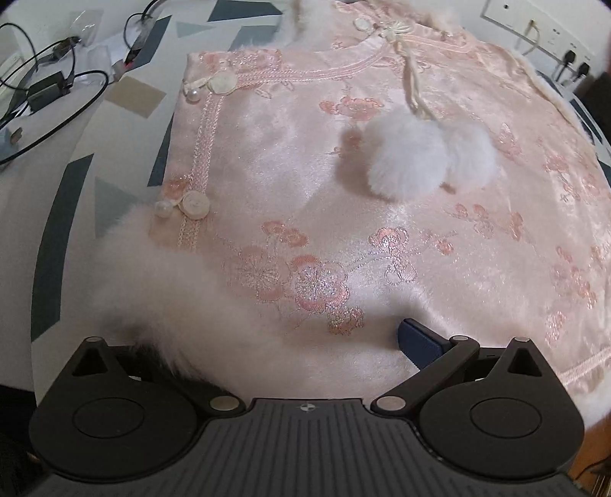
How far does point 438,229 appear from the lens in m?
0.165

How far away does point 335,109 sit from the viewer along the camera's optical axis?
185mm

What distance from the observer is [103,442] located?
1.47 inches

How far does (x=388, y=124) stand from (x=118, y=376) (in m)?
0.166

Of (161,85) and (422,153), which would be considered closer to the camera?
(422,153)

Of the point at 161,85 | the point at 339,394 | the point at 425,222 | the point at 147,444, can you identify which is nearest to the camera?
the point at 147,444

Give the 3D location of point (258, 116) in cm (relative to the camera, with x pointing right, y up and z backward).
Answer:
(-3.1, 8.9, -16.7)

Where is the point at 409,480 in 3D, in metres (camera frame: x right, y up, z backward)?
(0.018, -0.040, -0.036)

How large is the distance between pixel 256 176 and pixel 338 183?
0.162 ft

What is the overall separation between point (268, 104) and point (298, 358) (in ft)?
0.511

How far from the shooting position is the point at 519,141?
22.6 cm

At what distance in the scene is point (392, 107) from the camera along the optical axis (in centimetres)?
20.1

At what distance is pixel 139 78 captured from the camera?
0.224 m

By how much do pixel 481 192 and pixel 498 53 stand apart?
35.9 cm

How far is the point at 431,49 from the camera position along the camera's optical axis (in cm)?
27.6

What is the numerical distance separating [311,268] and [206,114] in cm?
11.7

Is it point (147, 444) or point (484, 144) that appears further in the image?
point (484, 144)

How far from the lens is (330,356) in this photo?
13.5cm

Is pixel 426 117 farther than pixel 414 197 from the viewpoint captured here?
Yes

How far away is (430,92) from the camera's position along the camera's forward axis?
0.709 feet

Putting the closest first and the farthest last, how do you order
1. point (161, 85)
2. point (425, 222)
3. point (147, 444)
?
1. point (147, 444)
2. point (425, 222)
3. point (161, 85)

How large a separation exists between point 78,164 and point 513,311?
1.127 ft

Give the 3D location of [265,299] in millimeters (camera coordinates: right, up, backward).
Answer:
(-21, -23, -142)
